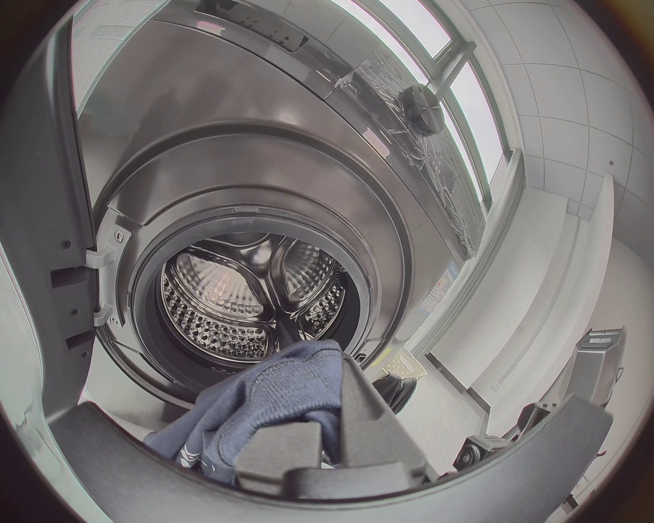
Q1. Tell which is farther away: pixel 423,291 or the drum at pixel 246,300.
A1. Between pixel 423,291 and the drum at pixel 246,300, the one lying at greater depth is the drum at pixel 246,300.

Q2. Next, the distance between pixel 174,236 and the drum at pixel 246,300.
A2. The direct distance between pixel 174,236 and the drum at pixel 246,300 works out to 0.409 metres.

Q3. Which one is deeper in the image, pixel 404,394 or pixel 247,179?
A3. Between pixel 247,179 and pixel 404,394, the one lying at greater depth is pixel 404,394.

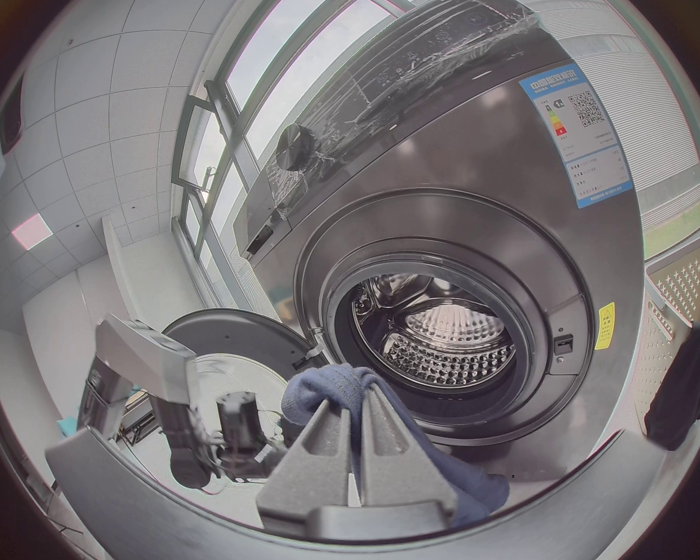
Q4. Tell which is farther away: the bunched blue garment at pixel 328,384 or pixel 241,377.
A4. Between the bunched blue garment at pixel 328,384 and pixel 241,377, the one lying at greater depth is pixel 241,377.

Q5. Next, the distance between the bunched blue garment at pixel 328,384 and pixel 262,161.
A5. The direct distance between the bunched blue garment at pixel 328,384 and pixel 262,161 works out to 1.749 metres.

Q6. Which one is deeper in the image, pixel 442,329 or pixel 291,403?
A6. Between pixel 291,403 and pixel 442,329, the one lying at greater depth is pixel 442,329.

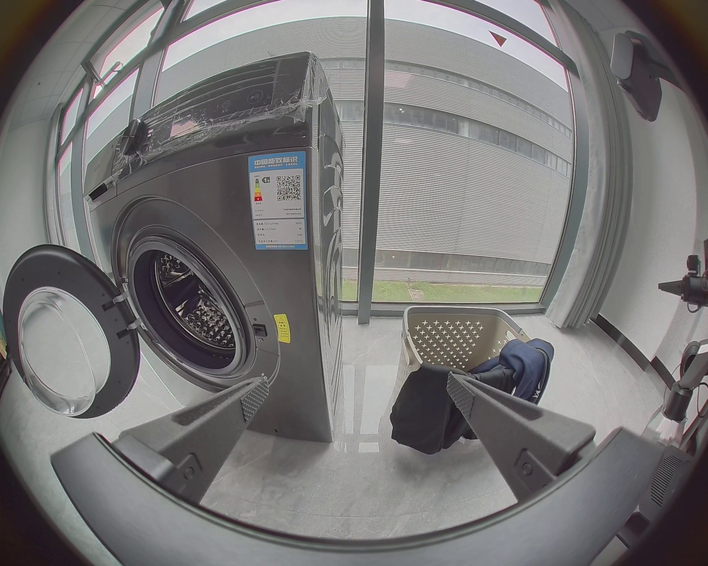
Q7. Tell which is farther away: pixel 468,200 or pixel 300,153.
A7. Between pixel 468,200 and pixel 300,153, the one lying at greater depth is pixel 468,200.

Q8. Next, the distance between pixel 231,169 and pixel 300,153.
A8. The direct distance between pixel 231,169 and pixel 300,153 works out to 0.084 metres.

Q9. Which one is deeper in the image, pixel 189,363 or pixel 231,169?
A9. Between pixel 231,169 and pixel 189,363, the one lying at greater depth is pixel 189,363.

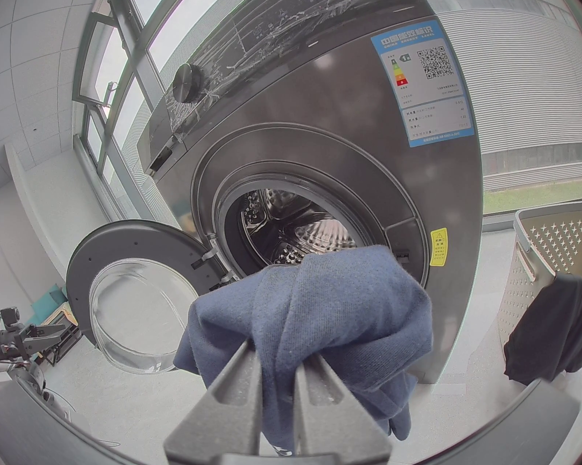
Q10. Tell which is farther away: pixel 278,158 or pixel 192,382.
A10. Between pixel 278,158 and pixel 192,382, the one lying at greater depth is pixel 192,382.

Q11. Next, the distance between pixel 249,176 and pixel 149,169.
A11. The direct distance between pixel 249,176 and pixel 149,169 works out to 0.292 metres.

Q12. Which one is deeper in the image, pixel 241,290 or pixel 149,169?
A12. Between pixel 149,169 and pixel 241,290, the one lying at greater depth is pixel 149,169.

